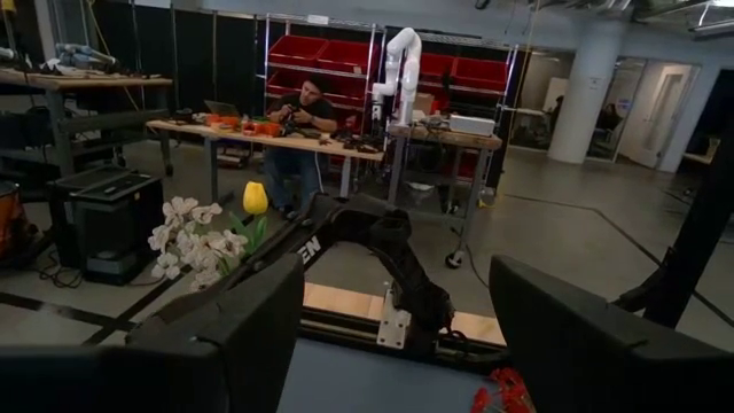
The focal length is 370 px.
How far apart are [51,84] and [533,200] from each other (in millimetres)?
4881

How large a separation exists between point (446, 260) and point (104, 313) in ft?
7.29

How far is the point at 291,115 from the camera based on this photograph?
303.8 cm

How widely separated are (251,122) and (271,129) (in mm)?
206

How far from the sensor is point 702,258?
55.4 centimetres

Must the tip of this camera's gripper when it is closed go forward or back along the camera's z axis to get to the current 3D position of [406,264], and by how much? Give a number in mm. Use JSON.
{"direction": "forward", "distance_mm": 401}

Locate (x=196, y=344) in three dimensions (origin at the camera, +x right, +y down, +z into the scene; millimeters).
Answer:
(-27, 21, 57)

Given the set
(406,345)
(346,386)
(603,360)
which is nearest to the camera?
(603,360)

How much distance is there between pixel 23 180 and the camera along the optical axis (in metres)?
2.53

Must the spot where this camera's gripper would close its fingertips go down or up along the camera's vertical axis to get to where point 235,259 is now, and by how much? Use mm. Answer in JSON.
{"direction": "down", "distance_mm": 37}

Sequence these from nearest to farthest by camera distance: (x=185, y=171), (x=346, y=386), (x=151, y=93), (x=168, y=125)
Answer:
(x=346, y=386), (x=168, y=125), (x=151, y=93), (x=185, y=171)

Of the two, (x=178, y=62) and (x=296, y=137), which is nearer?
(x=296, y=137)

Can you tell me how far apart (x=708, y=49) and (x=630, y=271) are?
13.404 ft

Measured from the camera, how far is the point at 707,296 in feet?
9.31

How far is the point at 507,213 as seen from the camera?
4.06m

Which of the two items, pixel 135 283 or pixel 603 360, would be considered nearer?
pixel 603 360

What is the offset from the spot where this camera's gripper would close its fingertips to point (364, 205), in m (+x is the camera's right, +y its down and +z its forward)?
(-0.016, -0.024, 0.328)

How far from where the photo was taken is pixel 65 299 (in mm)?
2037

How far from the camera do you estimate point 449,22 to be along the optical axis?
454.6 centimetres

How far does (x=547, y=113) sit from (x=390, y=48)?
382.5 centimetres

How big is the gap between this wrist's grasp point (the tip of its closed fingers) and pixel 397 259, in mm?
375

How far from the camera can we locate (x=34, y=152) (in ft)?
9.99

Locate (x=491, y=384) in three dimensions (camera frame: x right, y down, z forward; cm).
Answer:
(21.4, 30.7, 64.8)

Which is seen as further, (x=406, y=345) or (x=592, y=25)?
(x=592, y=25)

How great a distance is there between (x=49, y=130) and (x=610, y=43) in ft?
20.86

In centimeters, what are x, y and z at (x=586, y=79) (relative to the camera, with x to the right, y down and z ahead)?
(299.1, -179.5, 506.3)

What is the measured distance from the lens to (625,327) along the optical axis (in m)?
0.06
